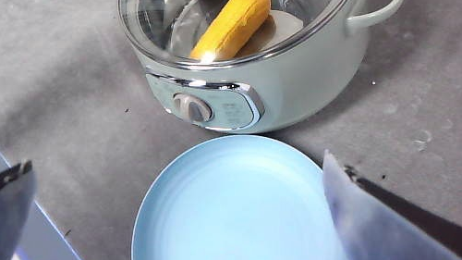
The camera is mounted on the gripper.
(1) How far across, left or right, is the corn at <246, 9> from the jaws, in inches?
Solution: Roughly 3 in to the right for the corn at <246, 9>.
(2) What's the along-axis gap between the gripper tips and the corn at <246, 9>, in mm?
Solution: Still 327 mm.
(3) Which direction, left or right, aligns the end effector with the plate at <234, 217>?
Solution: From what I can see, right.
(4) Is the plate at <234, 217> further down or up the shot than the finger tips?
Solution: In the shot, the plate at <234, 217> appears further down.
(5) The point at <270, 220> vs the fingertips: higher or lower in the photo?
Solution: The point at <270, 220> is lower in the photo.
